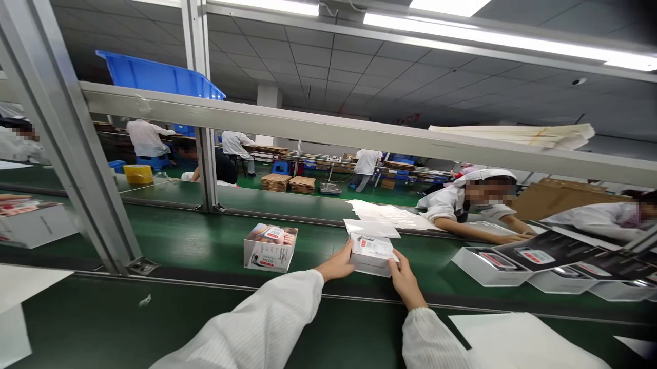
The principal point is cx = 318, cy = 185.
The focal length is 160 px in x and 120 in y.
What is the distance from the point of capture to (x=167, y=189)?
1132mm

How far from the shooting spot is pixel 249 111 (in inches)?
9.71

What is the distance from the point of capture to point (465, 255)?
22.06 inches

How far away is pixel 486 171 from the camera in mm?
890

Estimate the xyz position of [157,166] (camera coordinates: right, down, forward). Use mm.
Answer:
(-3916, -619, 3937)

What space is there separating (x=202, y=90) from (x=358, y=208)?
90.7cm

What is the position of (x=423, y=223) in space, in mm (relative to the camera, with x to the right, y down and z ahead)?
(570, 275, 873)

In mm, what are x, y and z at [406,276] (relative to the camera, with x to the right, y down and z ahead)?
(218, 298, 395)

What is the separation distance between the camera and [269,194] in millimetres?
3036

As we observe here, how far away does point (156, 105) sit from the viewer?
250 mm

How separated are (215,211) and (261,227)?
39.1cm

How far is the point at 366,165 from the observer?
3.46 metres

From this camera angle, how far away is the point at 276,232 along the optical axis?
0.44 metres

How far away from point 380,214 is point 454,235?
366 millimetres

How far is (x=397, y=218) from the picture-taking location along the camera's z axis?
87.5cm
